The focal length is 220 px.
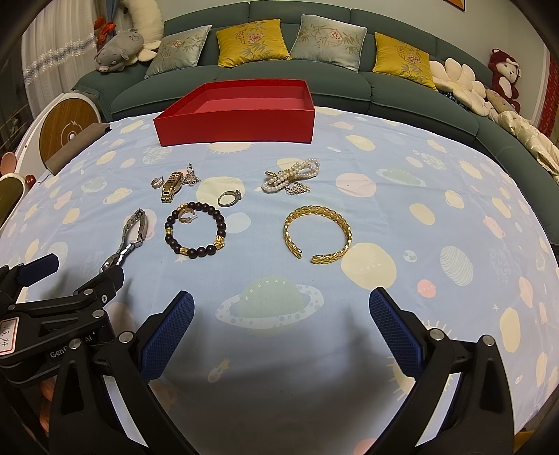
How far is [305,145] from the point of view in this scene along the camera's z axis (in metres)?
0.282

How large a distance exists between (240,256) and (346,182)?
0.471 ft

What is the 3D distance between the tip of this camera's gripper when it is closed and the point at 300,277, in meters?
0.029

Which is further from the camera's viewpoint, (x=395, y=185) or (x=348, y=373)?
(x=395, y=185)

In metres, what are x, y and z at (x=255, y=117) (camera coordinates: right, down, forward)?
(-0.032, -0.144, 0.256)

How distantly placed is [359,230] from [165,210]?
19.1cm

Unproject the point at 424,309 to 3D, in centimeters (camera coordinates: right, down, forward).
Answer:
(11.4, 6.5, 13.2)

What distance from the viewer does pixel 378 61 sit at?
2.931ft

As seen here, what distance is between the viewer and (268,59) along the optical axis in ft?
3.085

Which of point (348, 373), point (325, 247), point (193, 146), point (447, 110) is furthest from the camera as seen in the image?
point (447, 110)

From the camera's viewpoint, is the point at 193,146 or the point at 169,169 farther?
the point at 193,146

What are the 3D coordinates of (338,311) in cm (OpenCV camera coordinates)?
(4.0, 5.9, 13.7)

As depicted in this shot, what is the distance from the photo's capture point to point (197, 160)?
0.837 ft

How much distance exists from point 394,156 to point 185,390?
0.360m

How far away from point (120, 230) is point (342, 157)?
279mm

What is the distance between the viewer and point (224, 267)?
159mm

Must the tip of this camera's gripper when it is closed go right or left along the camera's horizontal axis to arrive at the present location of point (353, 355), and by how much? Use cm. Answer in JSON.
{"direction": "right", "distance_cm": 4.7}

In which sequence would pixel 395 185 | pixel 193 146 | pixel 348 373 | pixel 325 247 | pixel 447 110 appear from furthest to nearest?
pixel 447 110
pixel 193 146
pixel 395 185
pixel 325 247
pixel 348 373

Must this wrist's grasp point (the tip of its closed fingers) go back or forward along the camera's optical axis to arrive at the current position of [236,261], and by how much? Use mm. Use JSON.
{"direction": "forward", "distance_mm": 34}

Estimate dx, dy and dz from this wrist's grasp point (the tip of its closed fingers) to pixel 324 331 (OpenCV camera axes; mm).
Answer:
(28, 33, -2)

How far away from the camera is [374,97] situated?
749mm

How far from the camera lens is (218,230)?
6.98 inches

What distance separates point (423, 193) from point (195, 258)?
0.266 metres

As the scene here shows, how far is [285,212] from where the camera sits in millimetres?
197

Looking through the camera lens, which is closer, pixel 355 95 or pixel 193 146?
pixel 193 146

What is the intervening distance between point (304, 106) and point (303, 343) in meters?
0.422

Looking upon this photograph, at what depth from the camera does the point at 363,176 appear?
0.239 metres
